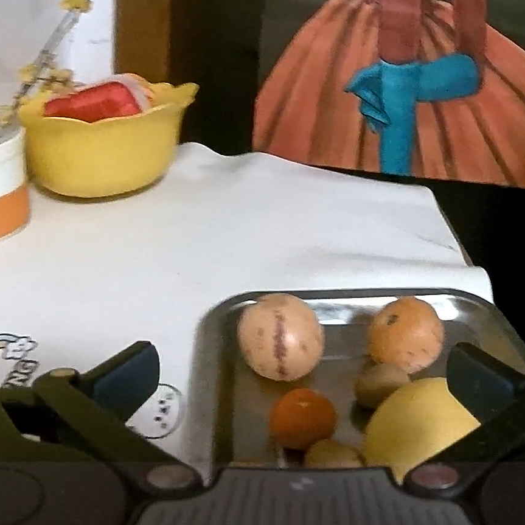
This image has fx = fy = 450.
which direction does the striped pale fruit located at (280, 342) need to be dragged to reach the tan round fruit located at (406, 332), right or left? right
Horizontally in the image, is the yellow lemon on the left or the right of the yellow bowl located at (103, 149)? right
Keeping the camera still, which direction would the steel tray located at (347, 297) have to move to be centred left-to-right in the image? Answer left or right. left
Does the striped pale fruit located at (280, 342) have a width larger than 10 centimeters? No
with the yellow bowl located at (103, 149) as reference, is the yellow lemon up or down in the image down
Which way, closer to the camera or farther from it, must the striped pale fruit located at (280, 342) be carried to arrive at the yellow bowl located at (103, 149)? farther
